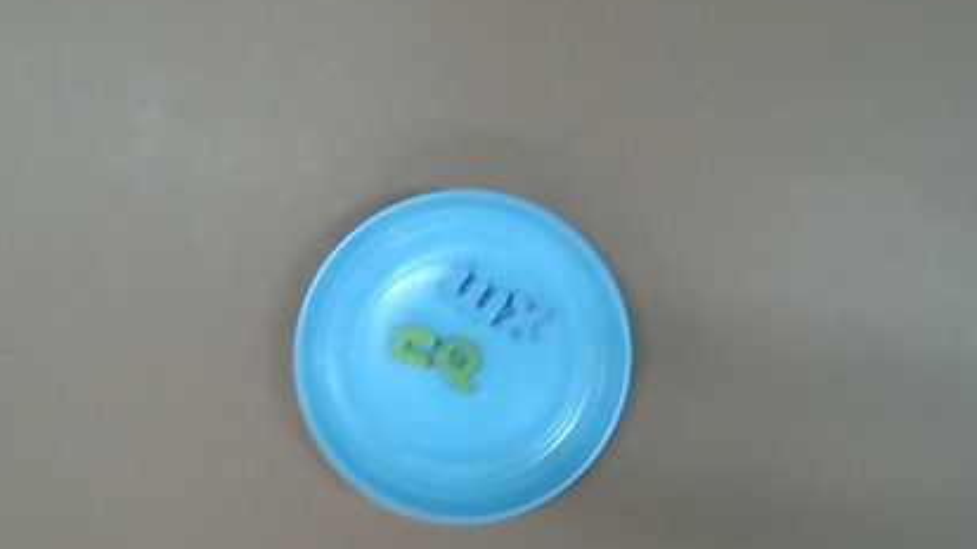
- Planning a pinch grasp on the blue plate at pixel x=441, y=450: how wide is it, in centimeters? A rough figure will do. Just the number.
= 20
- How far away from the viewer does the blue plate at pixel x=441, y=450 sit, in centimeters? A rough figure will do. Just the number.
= 57
